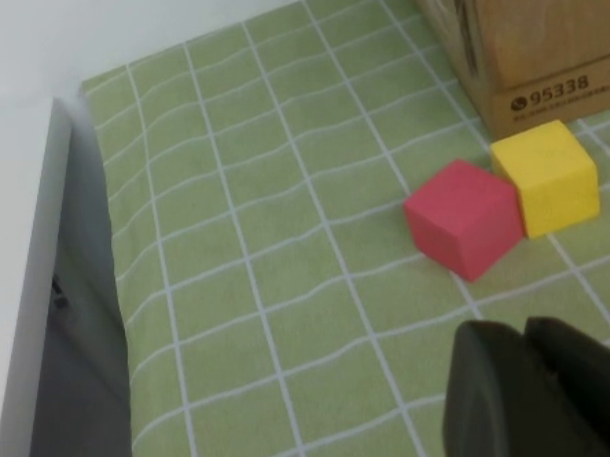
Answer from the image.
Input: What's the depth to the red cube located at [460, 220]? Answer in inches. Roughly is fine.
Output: 16 in
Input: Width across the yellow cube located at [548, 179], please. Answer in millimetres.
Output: 38 mm
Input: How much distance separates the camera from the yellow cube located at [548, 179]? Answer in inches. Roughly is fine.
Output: 16 in
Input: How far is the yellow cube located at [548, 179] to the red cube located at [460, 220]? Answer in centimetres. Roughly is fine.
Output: 5 cm
